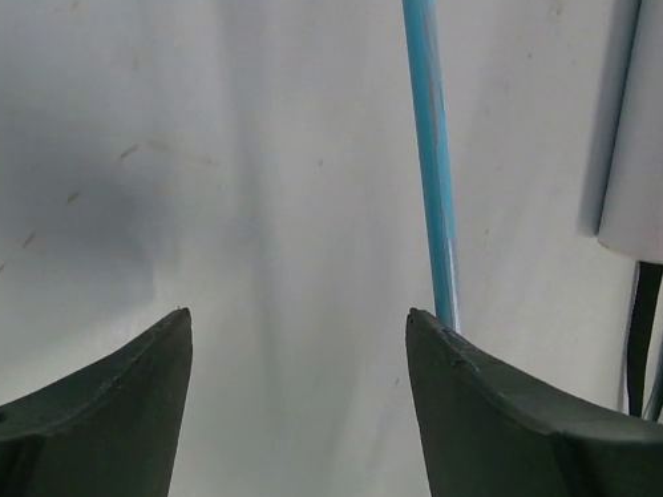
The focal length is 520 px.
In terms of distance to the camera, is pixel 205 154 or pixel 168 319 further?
pixel 205 154

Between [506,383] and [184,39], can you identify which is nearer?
[506,383]

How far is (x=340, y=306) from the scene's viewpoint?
0.687ft

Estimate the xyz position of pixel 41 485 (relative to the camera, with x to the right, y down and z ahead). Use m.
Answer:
(-0.037, 0.030, 0.063)

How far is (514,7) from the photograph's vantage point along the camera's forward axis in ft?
0.765

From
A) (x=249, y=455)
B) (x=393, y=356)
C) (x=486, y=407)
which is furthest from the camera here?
(x=393, y=356)

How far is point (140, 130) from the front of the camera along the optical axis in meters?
0.143

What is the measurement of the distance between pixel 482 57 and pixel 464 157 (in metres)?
0.043

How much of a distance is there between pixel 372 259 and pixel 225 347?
7.1 centimetres

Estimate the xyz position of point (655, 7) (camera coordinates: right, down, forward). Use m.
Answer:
(0.171, -0.127, 0.284)

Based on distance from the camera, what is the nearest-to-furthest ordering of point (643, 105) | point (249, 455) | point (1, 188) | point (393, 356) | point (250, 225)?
1. point (1, 188)
2. point (250, 225)
3. point (249, 455)
4. point (393, 356)
5. point (643, 105)

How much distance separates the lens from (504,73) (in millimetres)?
240

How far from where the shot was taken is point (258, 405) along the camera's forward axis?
194 mm

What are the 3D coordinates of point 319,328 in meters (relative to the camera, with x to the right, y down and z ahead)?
(-0.005, 0.032, 0.205)

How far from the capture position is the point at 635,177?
0.300 m

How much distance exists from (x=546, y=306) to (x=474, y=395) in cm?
25.4

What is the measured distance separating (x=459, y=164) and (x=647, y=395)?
38.7cm

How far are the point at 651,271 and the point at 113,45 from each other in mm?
405

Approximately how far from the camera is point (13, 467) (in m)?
0.057

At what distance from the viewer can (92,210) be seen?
0.457ft

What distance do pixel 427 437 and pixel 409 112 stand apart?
129 millimetres

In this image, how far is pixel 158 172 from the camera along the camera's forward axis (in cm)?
14.9

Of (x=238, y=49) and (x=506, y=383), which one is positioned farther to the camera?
(x=238, y=49)
